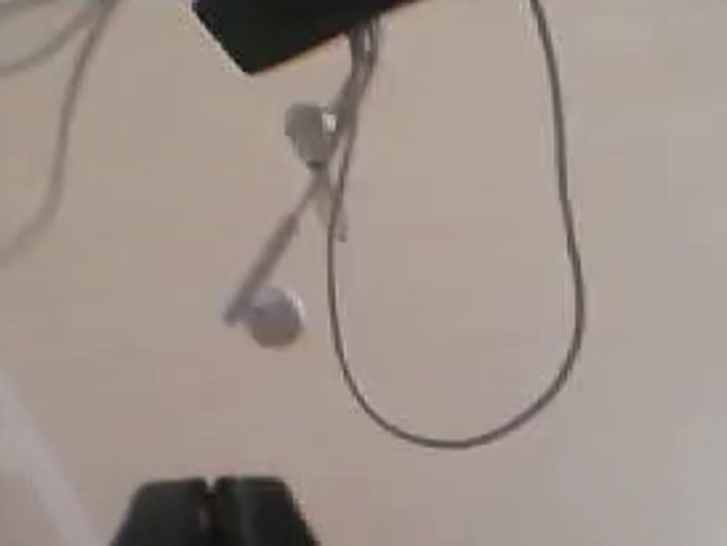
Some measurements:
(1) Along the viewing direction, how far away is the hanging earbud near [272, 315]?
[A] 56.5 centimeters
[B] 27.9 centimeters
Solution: A
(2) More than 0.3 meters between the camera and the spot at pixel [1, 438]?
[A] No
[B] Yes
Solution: B
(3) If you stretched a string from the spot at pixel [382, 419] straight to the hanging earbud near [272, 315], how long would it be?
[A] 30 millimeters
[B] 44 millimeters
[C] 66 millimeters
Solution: C
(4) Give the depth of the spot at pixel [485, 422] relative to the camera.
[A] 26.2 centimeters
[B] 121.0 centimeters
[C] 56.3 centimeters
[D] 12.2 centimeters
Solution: C
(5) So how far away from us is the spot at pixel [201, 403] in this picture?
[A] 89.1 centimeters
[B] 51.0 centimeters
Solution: B
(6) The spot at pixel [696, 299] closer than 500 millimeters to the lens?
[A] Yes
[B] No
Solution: B
